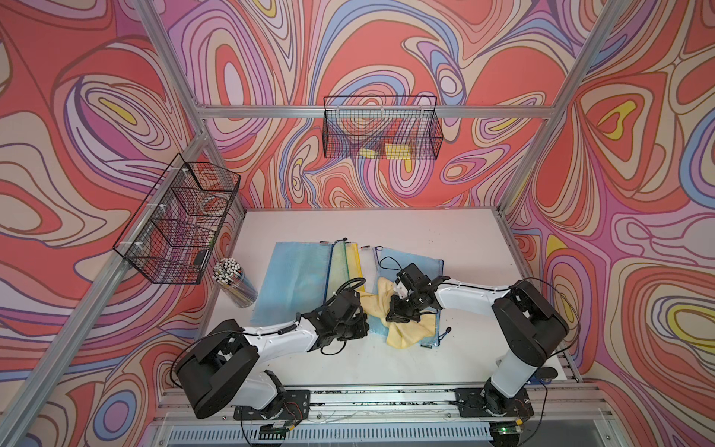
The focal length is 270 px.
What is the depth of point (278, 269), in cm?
103.4
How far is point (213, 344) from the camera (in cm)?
45.3
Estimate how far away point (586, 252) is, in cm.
80.2
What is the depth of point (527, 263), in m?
1.097
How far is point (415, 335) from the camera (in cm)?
83.6
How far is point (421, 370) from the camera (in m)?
0.824
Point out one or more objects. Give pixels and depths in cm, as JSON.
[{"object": "yellow sponge in basket", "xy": [398, 150], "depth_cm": 93.2}, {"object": "clear pencil holder cup", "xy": [228, 273], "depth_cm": 80.9}, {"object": "blue document bag", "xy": [296, 277], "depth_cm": 101.3}]
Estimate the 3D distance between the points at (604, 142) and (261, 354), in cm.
99.6
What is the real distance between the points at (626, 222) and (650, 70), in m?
0.351
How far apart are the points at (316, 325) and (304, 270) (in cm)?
41.5
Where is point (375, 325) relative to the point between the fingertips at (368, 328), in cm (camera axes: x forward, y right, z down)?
2.3, 2.4, -0.2
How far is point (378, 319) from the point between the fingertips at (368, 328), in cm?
5.1
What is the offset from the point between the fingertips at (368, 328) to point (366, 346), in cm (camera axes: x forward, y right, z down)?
-0.1, -0.7, 5.6
